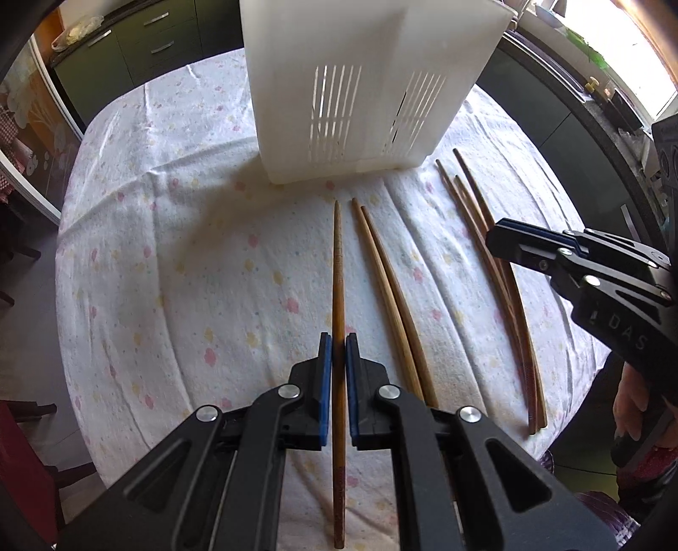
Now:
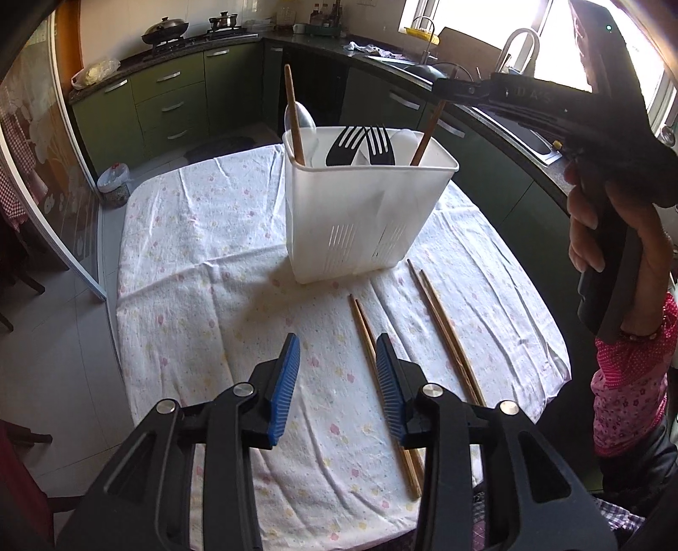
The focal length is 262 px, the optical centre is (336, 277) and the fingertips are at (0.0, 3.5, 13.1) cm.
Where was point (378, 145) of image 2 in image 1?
out of view
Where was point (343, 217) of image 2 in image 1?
[334, 50]
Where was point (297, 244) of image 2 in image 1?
[262, 112]
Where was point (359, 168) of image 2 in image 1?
out of view
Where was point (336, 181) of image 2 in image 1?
out of view
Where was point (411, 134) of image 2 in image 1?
out of view
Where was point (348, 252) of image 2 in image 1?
[347, 126]
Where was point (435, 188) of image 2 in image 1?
[484, 32]
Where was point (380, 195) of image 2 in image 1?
[396, 20]
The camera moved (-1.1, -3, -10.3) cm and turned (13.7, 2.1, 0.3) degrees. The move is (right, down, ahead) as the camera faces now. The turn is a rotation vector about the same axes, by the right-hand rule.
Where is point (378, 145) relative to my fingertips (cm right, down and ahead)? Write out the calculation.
Same point in image 1: out of view, so can't triangulate
Depth ≈ 21.2 cm
Right of the camera ≈ 3.8 cm
Down from the camera ≈ -11.9 cm
From the fingertips = (right, down, depth) − fingertips = (3.8, -11.9, 21.2) − (0.0, 3.5, 13.1) = (3.8, -15.4, 8.1) cm
Between the fingers? no
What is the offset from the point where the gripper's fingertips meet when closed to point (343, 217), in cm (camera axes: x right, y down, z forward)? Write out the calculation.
Same point in image 1: (334, 50)
Lens distortion: too large to triangulate
Depth ≈ 20.8 cm
Right of the camera = (x − centre x) × depth ÷ focal length = (343 − 336) × 20.8 ÷ 262 = 0.6 cm
Down from the camera = (y − centre y) × depth ÷ focal length = (217 − 277) × 20.8 ÷ 262 = -4.8 cm
From the fingertips = (right, down, depth) − fingertips = (0.6, -4.8, 20.8) − (0.0, 3.5, 13.1) = (0.6, -8.3, 7.7) cm
Between the fingers? no
